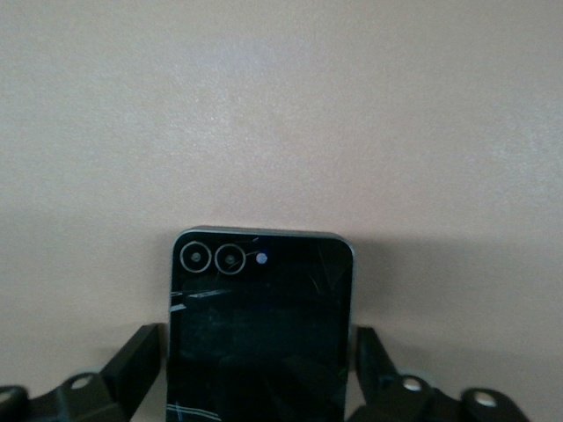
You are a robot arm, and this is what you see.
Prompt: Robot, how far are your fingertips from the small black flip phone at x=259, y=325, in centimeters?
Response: About 3.5 centimeters.

